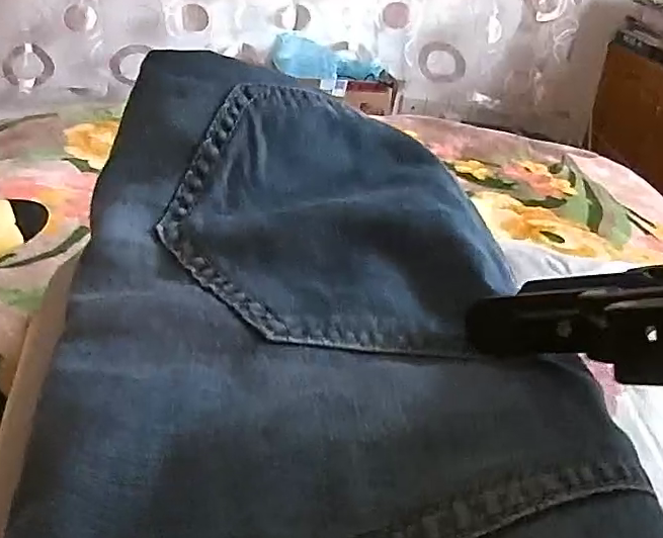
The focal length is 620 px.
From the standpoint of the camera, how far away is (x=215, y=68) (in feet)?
0.865

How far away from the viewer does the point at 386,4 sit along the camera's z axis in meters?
1.833

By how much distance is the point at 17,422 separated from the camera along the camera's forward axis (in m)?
0.181

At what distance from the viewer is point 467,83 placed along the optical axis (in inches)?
77.83

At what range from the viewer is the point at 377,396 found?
15.5 centimetres

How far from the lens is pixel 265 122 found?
10.17 inches

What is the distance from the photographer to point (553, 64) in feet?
6.488

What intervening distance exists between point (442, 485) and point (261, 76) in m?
0.204

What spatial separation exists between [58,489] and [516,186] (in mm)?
1147

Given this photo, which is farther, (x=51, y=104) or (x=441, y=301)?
(x=51, y=104)

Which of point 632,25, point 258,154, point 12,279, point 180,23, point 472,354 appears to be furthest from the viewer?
point 632,25

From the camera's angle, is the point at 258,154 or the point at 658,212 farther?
the point at 658,212

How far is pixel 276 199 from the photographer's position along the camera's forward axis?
239 mm

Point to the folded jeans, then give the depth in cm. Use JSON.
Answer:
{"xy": [298, 394], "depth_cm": 15.3}

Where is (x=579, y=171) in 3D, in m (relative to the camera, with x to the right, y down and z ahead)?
(0.553, -0.240, 1.311)

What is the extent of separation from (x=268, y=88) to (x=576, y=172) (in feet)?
3.923

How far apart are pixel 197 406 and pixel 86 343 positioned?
0.052 metres

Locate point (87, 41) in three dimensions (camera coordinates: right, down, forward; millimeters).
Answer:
(-689, -713, 1672)
